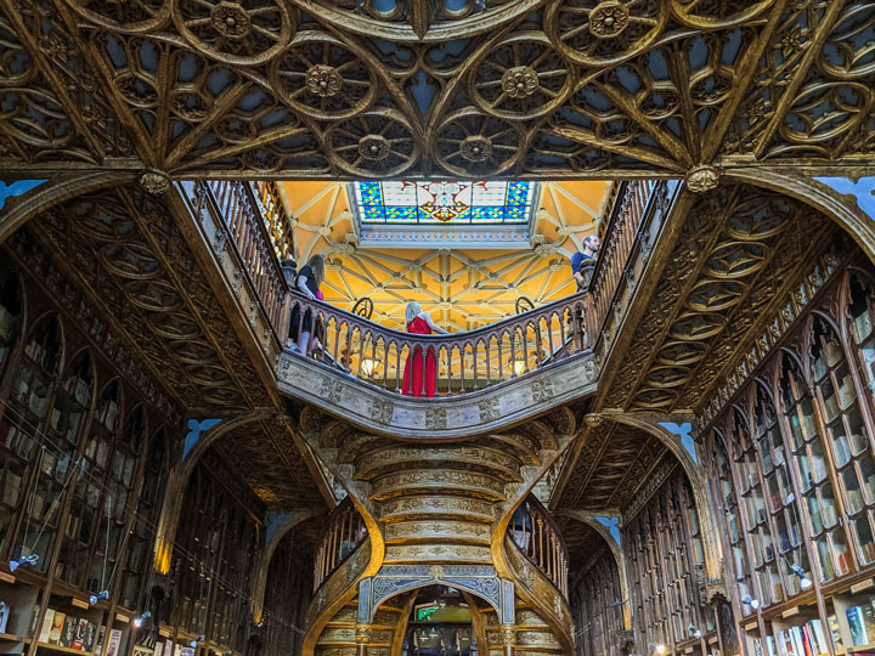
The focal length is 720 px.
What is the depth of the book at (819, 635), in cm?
536.7
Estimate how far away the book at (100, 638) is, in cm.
623.4
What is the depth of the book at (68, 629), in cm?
577.7
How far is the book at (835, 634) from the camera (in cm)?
512.1
